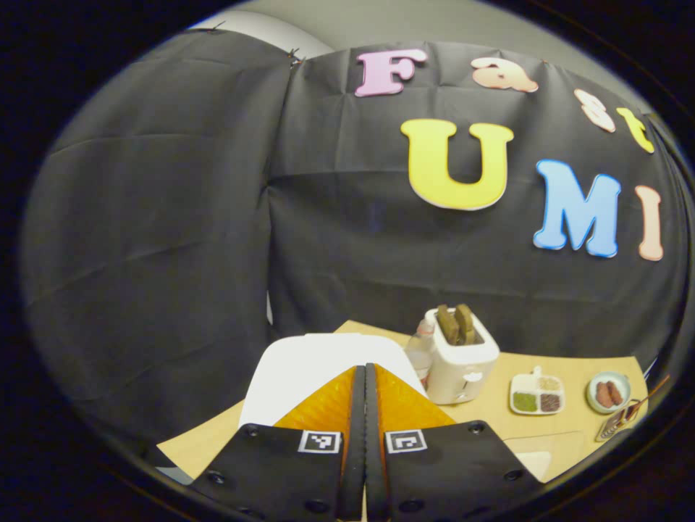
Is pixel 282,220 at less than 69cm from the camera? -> no
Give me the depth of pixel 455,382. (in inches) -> 15.2in
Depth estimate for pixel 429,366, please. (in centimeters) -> 43.4cm
